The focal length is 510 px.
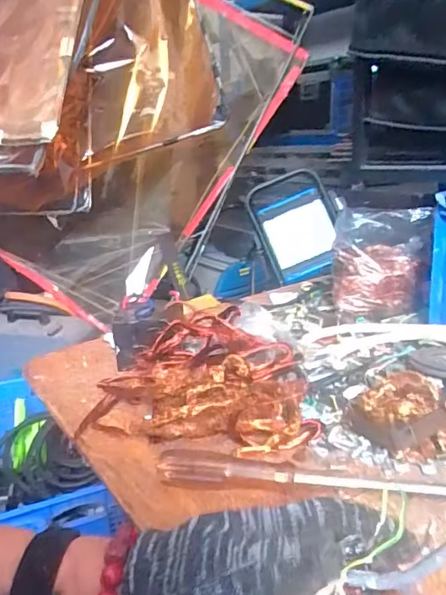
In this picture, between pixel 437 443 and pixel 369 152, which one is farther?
pixel 369 152

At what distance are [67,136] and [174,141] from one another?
0.38 m

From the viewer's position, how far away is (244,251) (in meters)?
2.19

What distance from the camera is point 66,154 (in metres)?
1.57

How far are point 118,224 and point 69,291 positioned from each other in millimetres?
290

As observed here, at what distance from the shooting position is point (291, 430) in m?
0.47

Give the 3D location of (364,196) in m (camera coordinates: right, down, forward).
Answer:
(0.351, -0.252, 1.267)

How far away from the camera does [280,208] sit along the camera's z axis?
4.511 feet

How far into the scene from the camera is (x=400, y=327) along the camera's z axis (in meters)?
0.65

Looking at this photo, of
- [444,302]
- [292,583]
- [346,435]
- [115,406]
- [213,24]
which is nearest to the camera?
[292,583]

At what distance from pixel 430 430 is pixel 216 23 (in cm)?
210.3

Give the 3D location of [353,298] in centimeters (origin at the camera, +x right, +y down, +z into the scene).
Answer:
(17.9, 0.1, 70.0)

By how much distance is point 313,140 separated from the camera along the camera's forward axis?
250.4 centimetres

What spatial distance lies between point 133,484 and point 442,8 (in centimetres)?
99.8

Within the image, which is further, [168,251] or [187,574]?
[168,251]

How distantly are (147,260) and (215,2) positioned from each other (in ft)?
2.81

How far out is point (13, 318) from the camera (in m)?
1.73

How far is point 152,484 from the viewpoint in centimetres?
43.5

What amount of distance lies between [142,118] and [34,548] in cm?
156.2

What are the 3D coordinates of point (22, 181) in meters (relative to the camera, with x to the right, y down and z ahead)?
(-0.649, -0.373, 1.614)

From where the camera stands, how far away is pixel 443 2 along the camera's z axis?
94.4 cm

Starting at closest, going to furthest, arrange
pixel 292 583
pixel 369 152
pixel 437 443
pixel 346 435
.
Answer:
pixel 292 583
pixel 437 443
pixel 346 435
pixel 369 152

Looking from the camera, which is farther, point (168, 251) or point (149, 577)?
point (168, 251)
